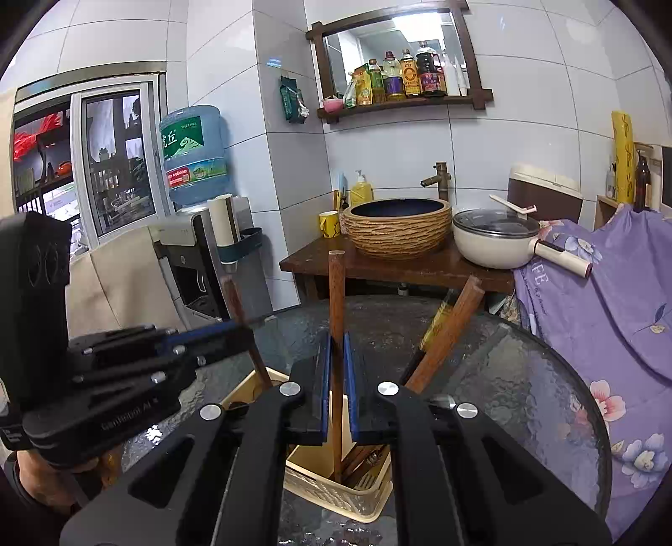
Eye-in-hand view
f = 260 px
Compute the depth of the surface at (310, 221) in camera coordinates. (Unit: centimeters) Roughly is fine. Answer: Maybe 111 cm.
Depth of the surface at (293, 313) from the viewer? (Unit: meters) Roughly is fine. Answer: Maybe 0.61 m.
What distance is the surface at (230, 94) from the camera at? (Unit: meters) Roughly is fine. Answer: Close to 0.81 m.
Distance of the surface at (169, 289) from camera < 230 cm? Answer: yes
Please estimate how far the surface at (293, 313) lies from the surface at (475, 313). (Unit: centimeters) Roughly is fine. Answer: About 42 cm.
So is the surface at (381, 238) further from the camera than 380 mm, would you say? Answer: yes
